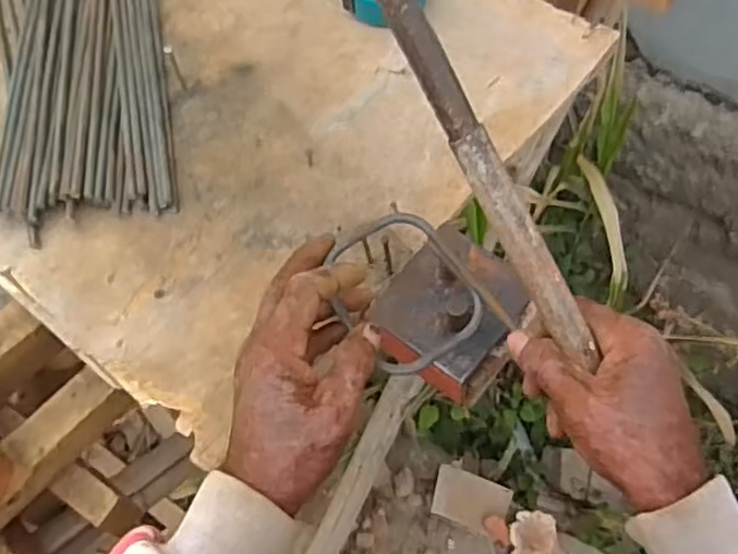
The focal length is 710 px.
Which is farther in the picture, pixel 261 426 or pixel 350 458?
pixel 350 458

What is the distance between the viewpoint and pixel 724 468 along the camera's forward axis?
69.23 inches

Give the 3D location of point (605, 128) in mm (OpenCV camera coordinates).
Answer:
(434, -273, 1295)

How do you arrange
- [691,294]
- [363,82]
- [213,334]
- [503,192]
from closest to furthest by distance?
1. [503,192]
2. [213,334]
3. [363,82]
4. [691,294]

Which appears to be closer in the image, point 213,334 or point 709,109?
point 213,334

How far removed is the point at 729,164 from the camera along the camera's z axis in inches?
51.75

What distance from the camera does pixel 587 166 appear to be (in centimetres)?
127.9

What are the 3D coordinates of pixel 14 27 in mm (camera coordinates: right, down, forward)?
(-340, -239, 687)

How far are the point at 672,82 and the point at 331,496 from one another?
3.290ft

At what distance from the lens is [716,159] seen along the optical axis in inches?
52.06

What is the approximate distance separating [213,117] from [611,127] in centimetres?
89.1

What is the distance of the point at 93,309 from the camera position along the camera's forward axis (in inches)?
21.47

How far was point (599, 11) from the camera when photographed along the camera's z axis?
1086mm

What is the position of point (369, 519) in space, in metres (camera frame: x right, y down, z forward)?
(0.000, 0.482, 1.409)

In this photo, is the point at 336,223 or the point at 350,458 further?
the point at 350,458

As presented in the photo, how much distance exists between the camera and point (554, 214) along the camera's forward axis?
1.499 m

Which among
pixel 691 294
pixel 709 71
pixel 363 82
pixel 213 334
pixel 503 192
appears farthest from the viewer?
pixel 691 294

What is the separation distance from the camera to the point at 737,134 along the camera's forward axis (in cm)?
128.7

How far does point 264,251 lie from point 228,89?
0.176 meters

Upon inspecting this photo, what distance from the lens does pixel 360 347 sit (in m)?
0.413

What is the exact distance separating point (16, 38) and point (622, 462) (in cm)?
64.7

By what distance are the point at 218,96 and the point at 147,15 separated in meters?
0.126

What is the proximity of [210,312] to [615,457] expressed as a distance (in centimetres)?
30.7
